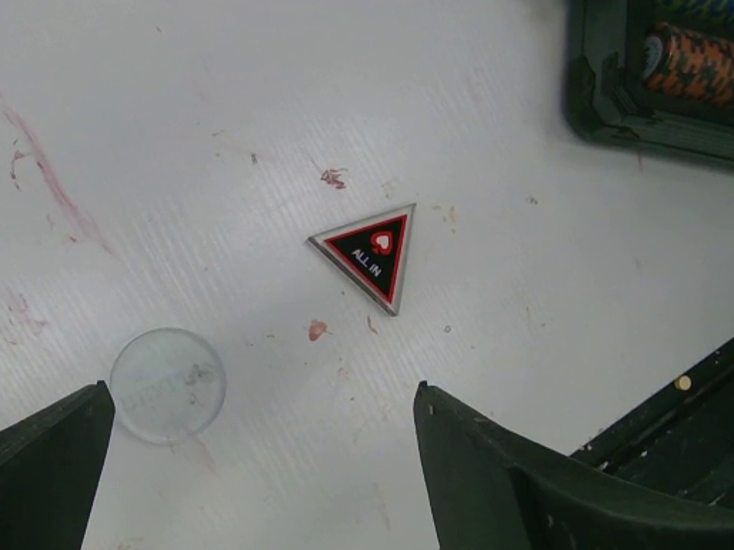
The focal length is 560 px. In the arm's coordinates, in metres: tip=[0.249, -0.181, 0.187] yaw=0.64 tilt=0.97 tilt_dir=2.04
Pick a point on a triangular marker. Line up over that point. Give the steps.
Triangular marker: at (369, 250)
Spot straight below the gripper: (201, 385)
Offset right in the picture ≈ 0.097 m
Offset up in the picture ≈ 0.080 m
Picture right, in the arm's axes = (cos(yaw), sin(yaw)) = (cos(0.64), sin(0.64)) = (0.802, 0.597)
Picture up, in the arm's axes = (-sin(yaw), cos(yaw)) = (-0.597, 0.802)
Move = offset right × picture right + offset up × picture up = 0.097 × (0.802, 0.597) + 0.080 × (-0.597, 0.802) = (0.030, 0.122) m
New position = tip + move = (0.249, -0.181) + (0.030, 0.122) = (0.279, -0.059) m
Distance to move = √(0.030² + 0.122²) = 0.126 m
Already lined up (within 0.02 m)? 0.126 ≥ 0.02, so no
